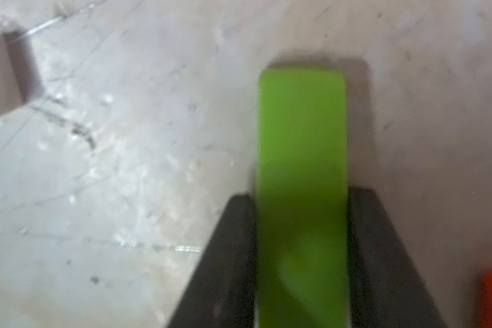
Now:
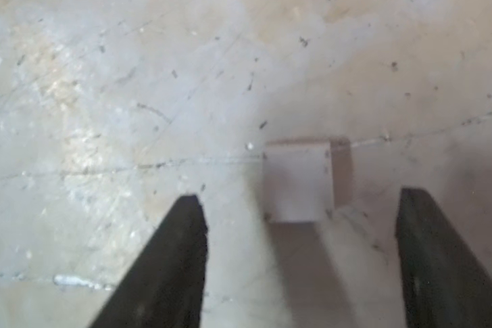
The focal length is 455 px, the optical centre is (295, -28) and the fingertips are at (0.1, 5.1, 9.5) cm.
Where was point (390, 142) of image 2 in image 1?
[69, 18]
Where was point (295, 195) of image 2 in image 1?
out of view
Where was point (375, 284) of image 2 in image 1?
[82, 170]
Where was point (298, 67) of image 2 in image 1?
out of view
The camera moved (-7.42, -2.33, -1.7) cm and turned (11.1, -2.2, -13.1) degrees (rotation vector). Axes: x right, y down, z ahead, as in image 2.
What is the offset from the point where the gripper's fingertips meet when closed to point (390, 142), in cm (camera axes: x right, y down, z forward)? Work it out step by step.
Same point in image 1: (69, 18)
Lens distortion: small
Without the rotation = (69, 18) rotated by (-11.1, 2.2, 13.1) degrees = (70, 55)
Disparity in x = 70 - 390 = -320 px
Pixels from centre = 70 - 295 = -225 px
Depth = (focal length * move right - pixels from centre * move ahead) / disparity = (455 * (-7.42) - (-225) * (-1.7)) / (-320) = (-3376.1 - 382.5) / (-320) = -3758.6 / (-320) = 11.7 cm
Right of the camera ~ 2.4 cm
Down from the camera ~ 4.1 cm
From the fingertips = (right, down, depth) - fingertips = (2.4, 4.1, 11.7) - (0.1, 5.1, 9.5) = (2.3, -1.0, 2.2) cm
Between the fingers? no
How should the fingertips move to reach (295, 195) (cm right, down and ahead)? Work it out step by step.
Same point in image 1: out of view, so can't triangulate
Depth ~ 11.6 cm
Right of the camera ~ 0.0 cm
Down from the camera ~ 5.3 cm
From the fingertips = (right, down, depth) - fingertips = (0.0, 5.3, 11.6) - (0.1, 5.1, 9.5) = (-0.1, 0.2, 2.1) cm
Between the fingers? no
